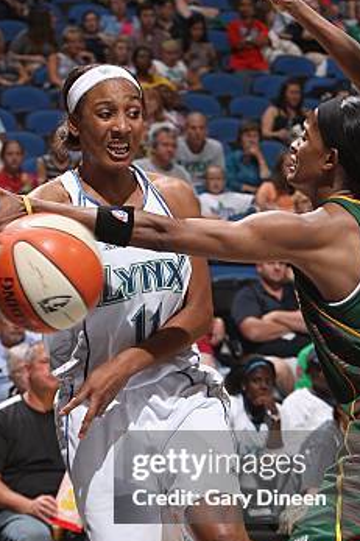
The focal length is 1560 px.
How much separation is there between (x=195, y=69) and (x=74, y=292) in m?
11.2

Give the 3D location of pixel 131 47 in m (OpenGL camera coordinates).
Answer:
(-0.43, 2.00, -14.06)

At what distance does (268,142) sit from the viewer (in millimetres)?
13294

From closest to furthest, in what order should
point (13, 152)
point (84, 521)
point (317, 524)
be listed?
point (317, 524)
point (84, 521)
point (13, 152)

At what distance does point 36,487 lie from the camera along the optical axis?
8.43m

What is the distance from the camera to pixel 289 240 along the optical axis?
145 inches

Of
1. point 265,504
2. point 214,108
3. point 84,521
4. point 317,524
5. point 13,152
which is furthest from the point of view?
point 214,108

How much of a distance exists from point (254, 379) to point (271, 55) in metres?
7.13

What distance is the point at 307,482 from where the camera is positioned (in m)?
8.58

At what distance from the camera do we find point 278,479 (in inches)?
354

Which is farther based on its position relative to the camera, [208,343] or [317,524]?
[208,343]

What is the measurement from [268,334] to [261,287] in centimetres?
43

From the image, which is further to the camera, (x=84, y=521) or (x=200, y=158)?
(x=200, y=158)

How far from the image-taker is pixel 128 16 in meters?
15.0

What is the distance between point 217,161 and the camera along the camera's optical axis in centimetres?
1245

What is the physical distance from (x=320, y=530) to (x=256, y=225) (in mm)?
750

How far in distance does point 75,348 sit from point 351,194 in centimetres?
106

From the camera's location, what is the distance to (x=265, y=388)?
9.07 m

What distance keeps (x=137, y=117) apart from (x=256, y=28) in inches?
441

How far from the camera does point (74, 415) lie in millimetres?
4526

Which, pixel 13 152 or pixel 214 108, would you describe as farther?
pixel 214 108

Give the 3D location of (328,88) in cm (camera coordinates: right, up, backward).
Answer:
(136, 167, -1434)

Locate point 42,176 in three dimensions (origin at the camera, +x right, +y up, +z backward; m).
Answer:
(-0.97, 0.66, -11.03)
